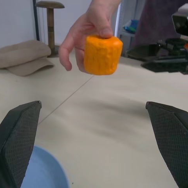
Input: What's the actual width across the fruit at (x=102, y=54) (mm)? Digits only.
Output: 53
